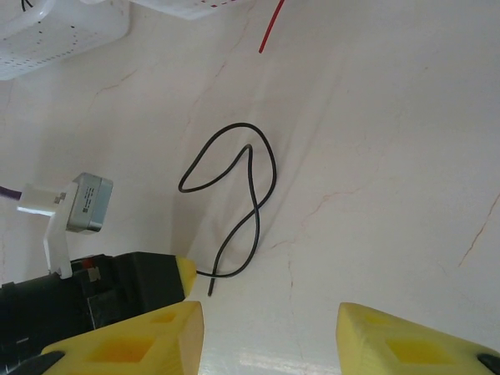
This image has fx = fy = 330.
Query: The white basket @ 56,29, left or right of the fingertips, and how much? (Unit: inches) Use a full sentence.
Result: To be in line with the white basket @ 56,29, the fingertips should slide 8.4 inches left.
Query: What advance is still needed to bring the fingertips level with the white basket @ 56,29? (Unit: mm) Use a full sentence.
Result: In the gripper's forward direction, the gap from the tips to the white basket @ 56,29 measures 294 millimeters.
